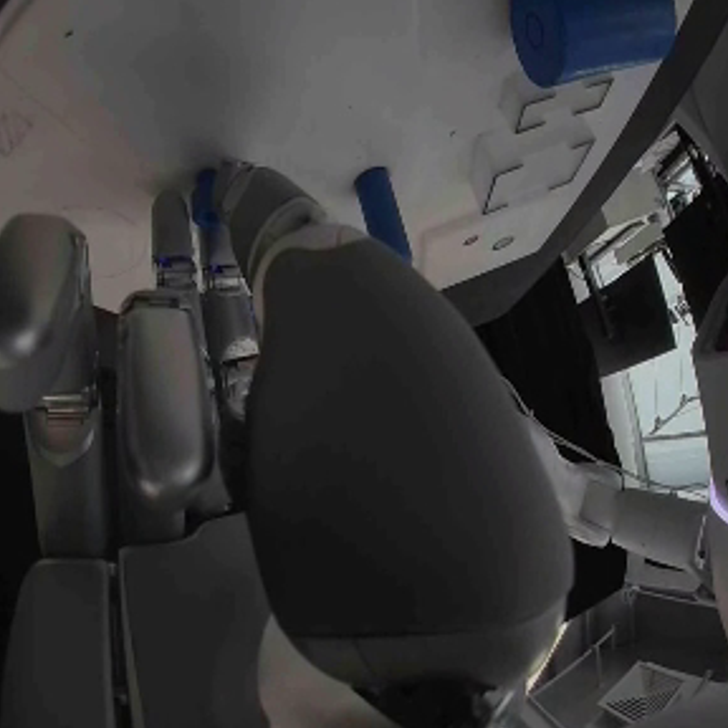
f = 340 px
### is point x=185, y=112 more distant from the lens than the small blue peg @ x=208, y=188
no

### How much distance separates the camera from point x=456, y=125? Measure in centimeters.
About 14.4 centimeters from the camera.

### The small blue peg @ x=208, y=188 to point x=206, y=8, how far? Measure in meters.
Estimated: 0.053 meters.

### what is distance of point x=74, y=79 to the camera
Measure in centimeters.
Its depth is about 5.0 centimeters.

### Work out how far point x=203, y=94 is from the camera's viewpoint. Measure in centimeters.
Looks like 7.4 centimeters.

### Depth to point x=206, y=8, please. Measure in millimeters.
The depth is 54 millimeters.

